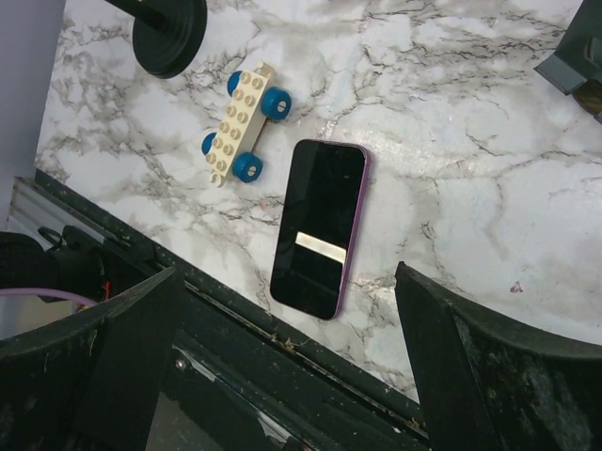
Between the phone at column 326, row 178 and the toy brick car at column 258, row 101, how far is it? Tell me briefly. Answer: Around 0.093m.
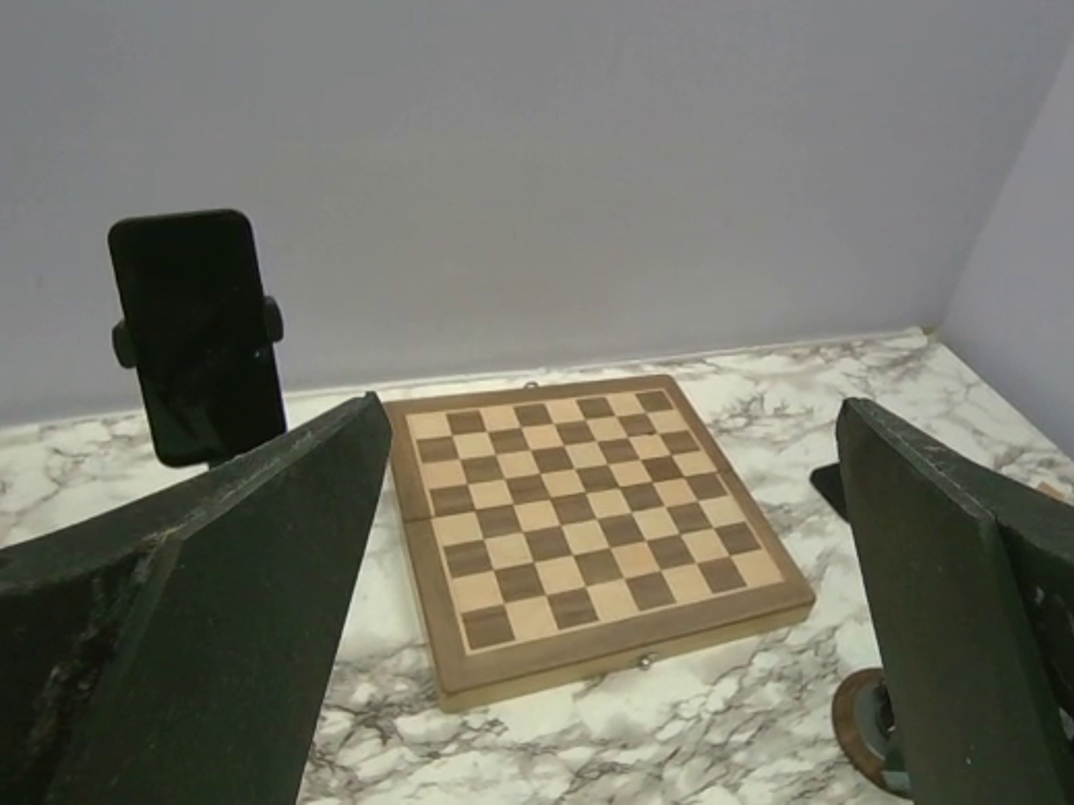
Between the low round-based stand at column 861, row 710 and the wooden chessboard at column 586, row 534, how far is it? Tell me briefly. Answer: Around 0.235m.
